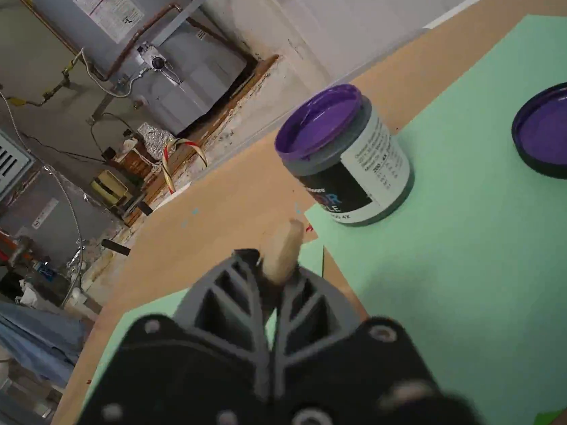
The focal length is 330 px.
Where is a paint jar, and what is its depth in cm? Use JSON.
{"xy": [333, 142], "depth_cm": 19.4}
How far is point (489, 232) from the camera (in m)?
0.165
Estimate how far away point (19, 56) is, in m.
1.696
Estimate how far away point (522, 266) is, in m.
0.141
